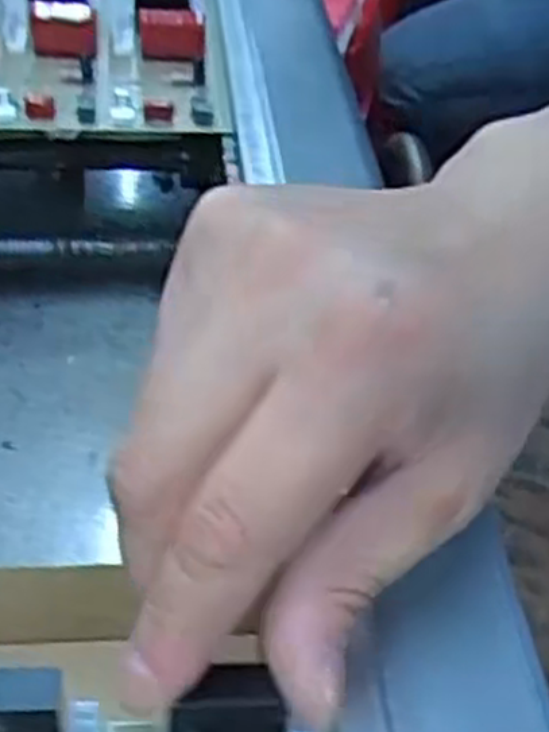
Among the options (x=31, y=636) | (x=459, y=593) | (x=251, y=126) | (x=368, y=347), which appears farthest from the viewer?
(x=251, y=126)

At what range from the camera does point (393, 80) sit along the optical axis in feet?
6.308

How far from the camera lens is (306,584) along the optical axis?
7.53 inches

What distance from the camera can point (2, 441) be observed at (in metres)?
0.426

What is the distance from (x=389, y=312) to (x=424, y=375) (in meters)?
0.012

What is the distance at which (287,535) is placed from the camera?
0.178m

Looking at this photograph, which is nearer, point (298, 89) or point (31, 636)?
point (31, 636)

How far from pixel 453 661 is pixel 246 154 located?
0.236 m

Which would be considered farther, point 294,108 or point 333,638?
point 294,108

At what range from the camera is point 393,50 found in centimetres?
190.4

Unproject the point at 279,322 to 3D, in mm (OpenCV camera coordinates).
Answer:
(1, -7, 181)

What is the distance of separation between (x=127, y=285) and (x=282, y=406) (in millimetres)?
342

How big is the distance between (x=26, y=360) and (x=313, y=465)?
1.031 feet

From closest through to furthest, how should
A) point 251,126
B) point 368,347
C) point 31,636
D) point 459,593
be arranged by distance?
point 368,347 → point 459,593 → point 31,636 → point 251,126

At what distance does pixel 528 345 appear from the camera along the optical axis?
191 millimetres

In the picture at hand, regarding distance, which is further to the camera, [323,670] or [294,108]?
[294,108]

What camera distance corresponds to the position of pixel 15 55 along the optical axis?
0.457 m

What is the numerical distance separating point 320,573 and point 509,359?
0.051 m

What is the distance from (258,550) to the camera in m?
0.177

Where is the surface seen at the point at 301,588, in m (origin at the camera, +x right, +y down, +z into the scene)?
(0.005, 0.041, 0.191)

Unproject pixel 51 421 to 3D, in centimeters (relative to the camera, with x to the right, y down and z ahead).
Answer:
(-9.4, 2.3, 44.1)

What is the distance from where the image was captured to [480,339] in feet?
0.605

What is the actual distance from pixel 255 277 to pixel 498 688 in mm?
100
